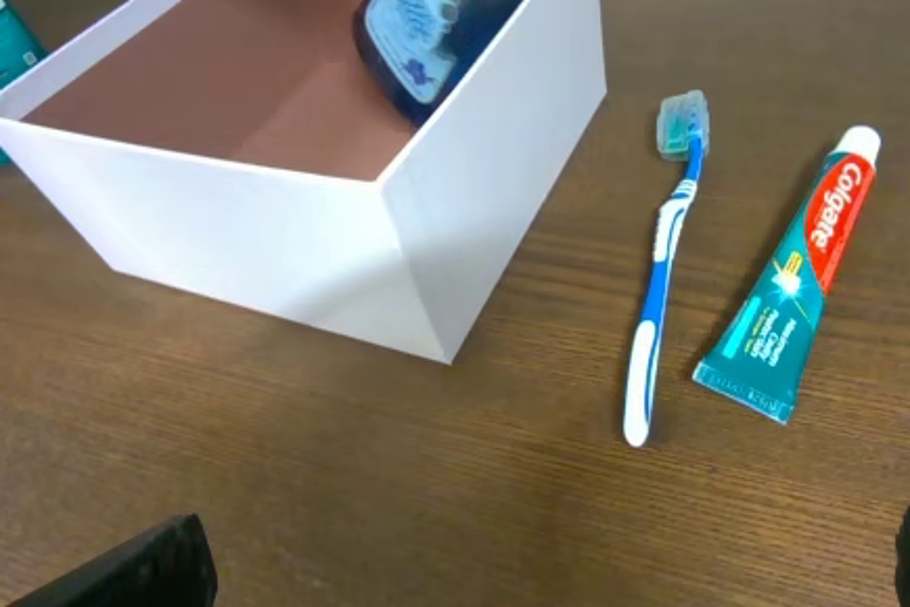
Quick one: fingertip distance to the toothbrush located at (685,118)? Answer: 271 mm
